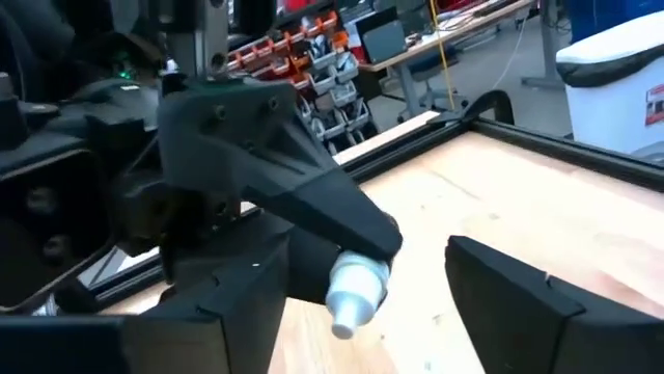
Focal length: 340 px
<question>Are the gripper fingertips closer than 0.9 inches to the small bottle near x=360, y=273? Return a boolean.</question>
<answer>true</answer>
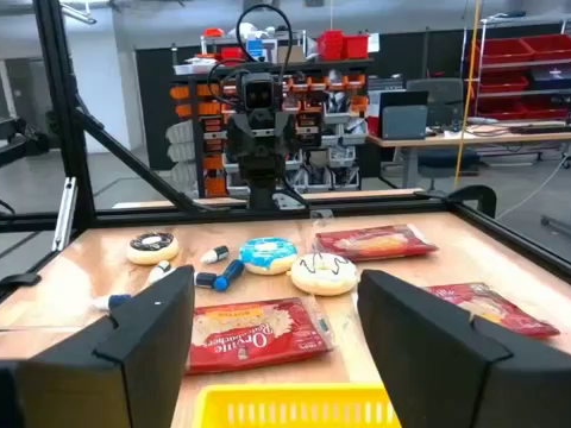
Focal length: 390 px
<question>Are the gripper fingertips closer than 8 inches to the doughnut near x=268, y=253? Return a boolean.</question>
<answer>false</answer>
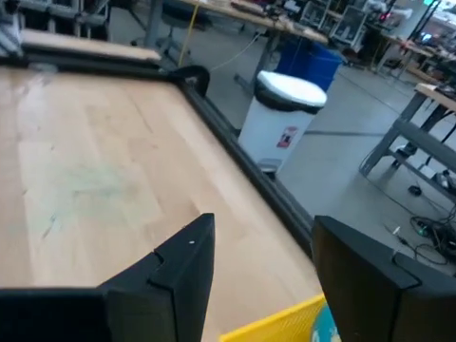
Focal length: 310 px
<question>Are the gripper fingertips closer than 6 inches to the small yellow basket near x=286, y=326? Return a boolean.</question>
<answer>false</answer>
